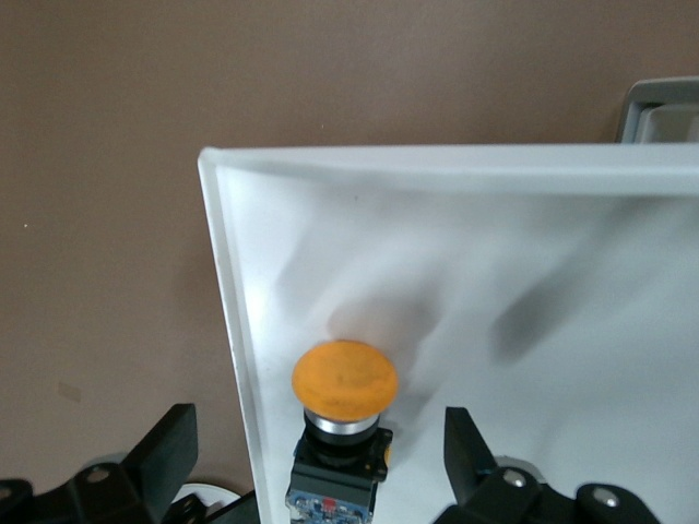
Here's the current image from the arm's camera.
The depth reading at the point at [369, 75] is 323 mm.
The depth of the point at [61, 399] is 523 mm.
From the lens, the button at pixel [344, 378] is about 169 mm away.
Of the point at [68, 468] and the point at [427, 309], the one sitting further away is the point at [68, 468].
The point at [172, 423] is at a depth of 133 mm.
